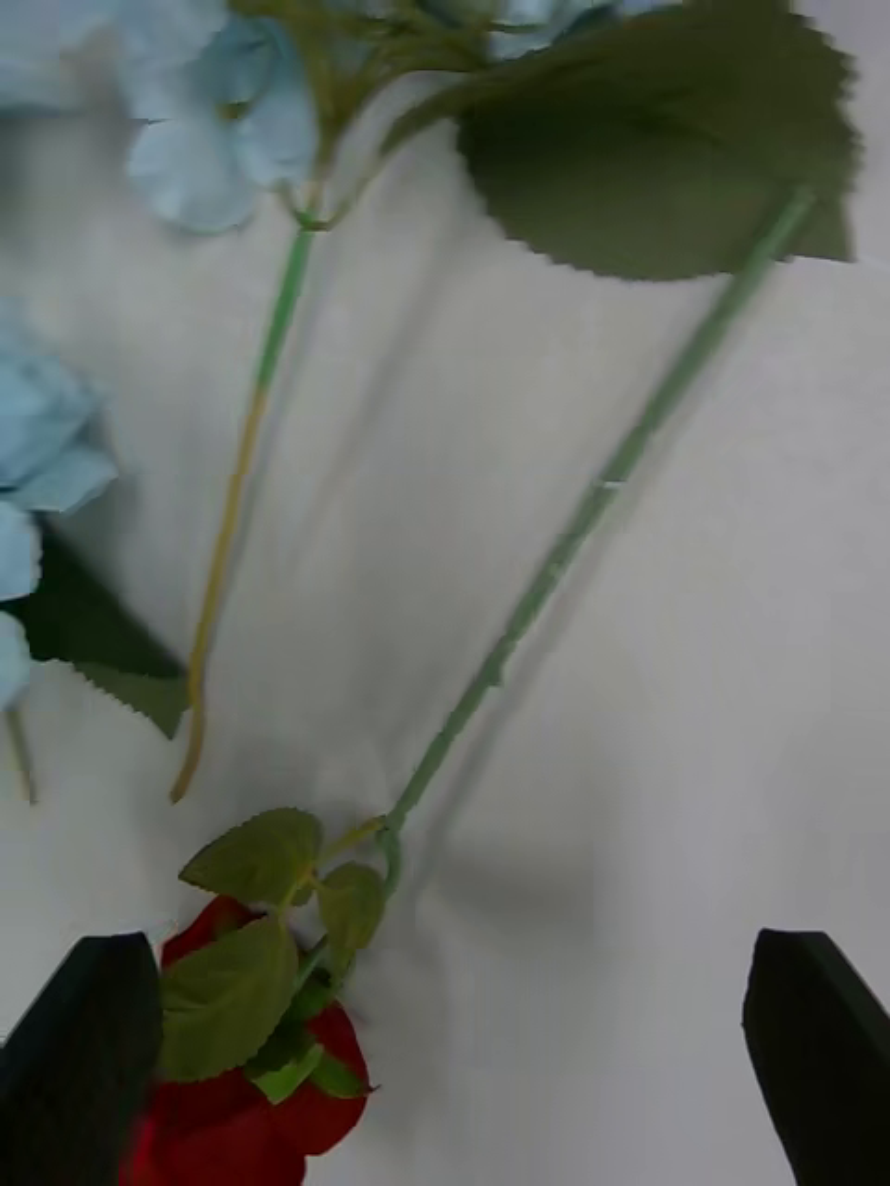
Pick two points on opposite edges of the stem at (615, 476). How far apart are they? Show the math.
Physical span ≈ 20.9 cm
Edge pixels: (386, 823), (807, 189)
Span in the image = √((807 - 386)² + (823 - 189)²) = 761 px
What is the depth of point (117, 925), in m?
0.29
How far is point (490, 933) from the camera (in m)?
0.24
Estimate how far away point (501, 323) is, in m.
0.19
